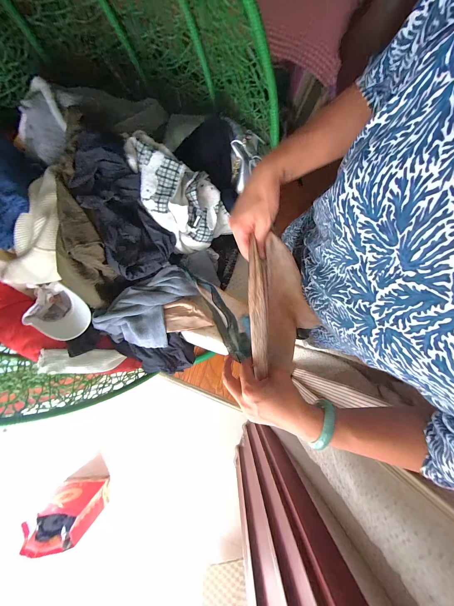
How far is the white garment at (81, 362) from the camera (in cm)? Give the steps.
Opposite edges: (37, 361), (123, 361)
Actual span ≈ 28.5 cm
Span in pixels = 123 − 37 = 86 px
Focal length ≈ 240 px
Depth = focal length × actual span ÷ span in pixels = 240 × 28.5 ÷ 86 = 79.5 cm
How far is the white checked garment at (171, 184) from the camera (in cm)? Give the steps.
Opposite edges: (127, 136), (208, 247)
Actual span ≈ 42.0 cm
Span in pixels = √((208 − 127)² + (247 − 136)²) = 137 px
Depth = focal length × actual span ÷ span in pixels = 240 × 42.0 ÷ 137 = 73.6 cm
